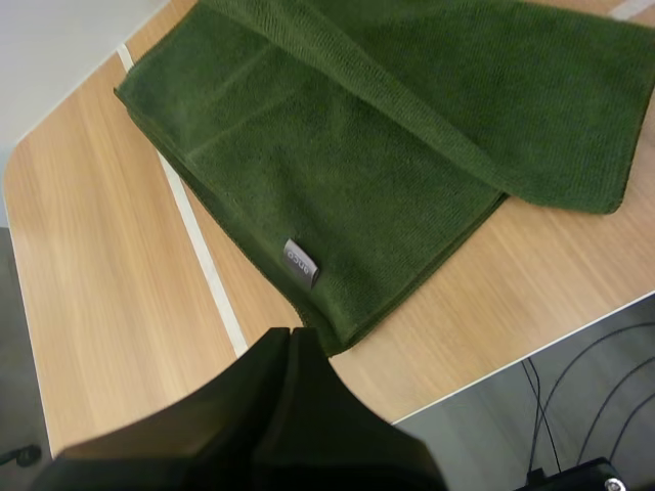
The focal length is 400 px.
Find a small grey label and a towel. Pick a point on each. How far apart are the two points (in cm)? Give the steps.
Small grey label: at (302, 263), depth ≈ 28.5 cm
Towel: at (358, 153), depth ≈ 28.6 cm
Difference in the image plane ≈ 8.8 cm
Depth difference = 28.6 − 28.5 = 0.1 cm
Distance = √(difference in the image plane² + depth difference²) = √(8.8² + 0.1²) = 8.8 cm
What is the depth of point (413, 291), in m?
0.261
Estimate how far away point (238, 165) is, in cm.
32.6
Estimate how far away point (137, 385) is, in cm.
33.6
